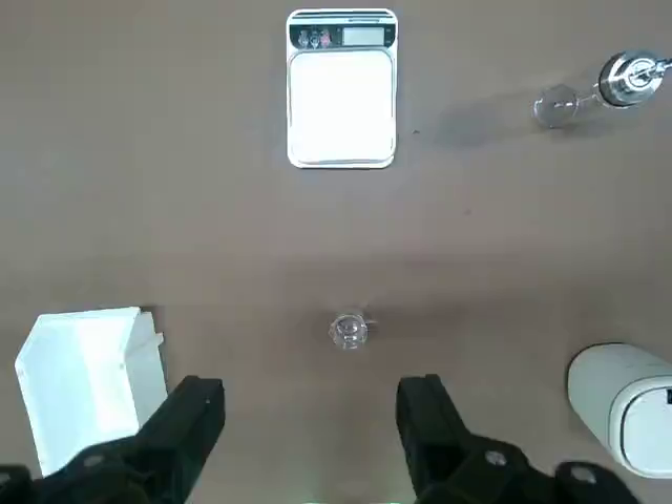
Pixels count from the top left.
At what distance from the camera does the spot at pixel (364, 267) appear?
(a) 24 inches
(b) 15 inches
(a)
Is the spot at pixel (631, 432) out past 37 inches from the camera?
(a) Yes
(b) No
(b)
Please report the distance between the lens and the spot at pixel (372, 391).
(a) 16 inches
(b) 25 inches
(b)
